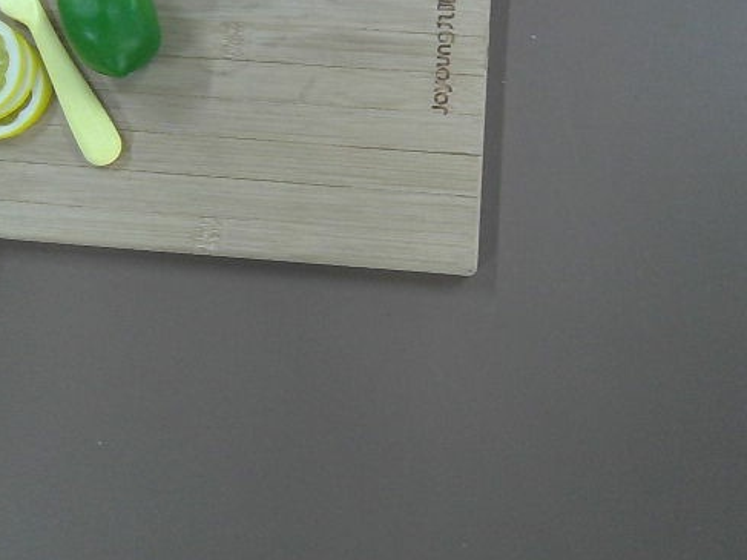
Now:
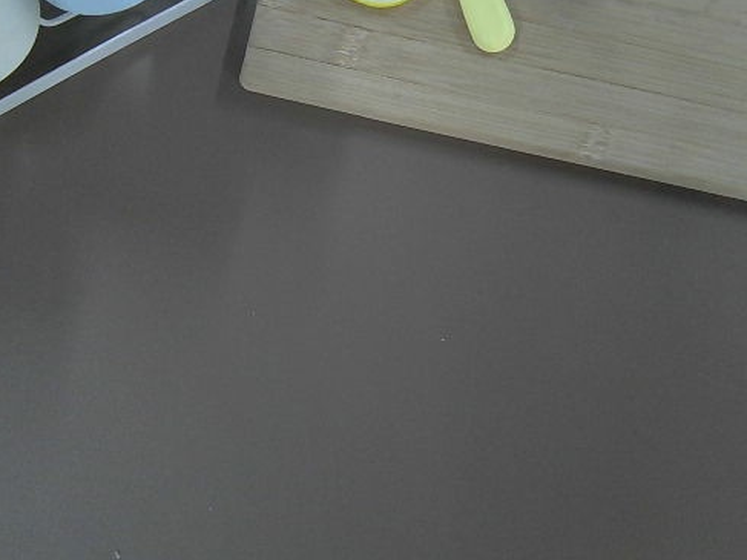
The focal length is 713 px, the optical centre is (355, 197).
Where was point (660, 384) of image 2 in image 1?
[301, 458]
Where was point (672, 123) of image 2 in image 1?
[279, 206]
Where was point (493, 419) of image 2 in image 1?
[144, 513]
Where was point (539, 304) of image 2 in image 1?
[179, 394]
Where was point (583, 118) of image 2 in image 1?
[196, 213]
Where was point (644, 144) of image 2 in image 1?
[255, 230]
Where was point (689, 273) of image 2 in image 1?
[319, 345]
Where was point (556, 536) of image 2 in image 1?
out of view
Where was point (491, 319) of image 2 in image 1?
[136, 415]
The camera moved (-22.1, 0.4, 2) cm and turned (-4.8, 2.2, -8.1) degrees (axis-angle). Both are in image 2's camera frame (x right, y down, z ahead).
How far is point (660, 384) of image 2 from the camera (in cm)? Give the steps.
Same point in image 1: (301, 458)
Lens distortion: small
Without the rotation = (301, 458) rotated by (4.8, -2.2, 8.1) degrees = (244, 382)
Disparity in x = 244 - 660 = -416 px
Pixels from centre = 244 - 355 = -111 px
Depth = (focal length · move right - pixels from centre · move ahead) / disparity = (713 · (-22.1) - (-111) · 2) / (-416) = (-15757.3 - (-222)) / (-416) = -15535.3 / (-416) = 37.3 cm
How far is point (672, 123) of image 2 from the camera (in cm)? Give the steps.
Same point in image 1: (279, 206)
Lens distortion: small
Without the rotation = (279, 206) rotated by (4.8, -2.2, 8.1) degrees = (255, 133)
Disparity in x = 255 - 672 = -417 px
Pixels from centre = 255 - 355 = -100 px
Depth = (focal length · move right - pixels from centre · move ahead) / disparity = (713 · (-22.1) - (-100) · 2) / (-417) = (-15757.3 - (-200)) / (-417) = -15557.3 / (-417) = 37.3 cm
